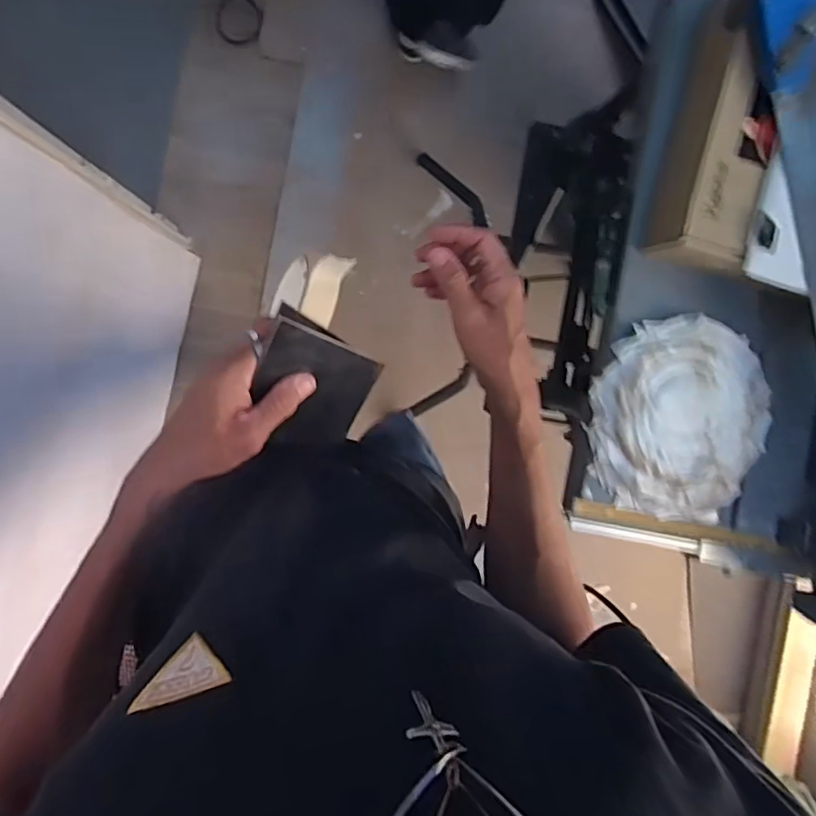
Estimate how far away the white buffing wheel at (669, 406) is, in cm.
59.0
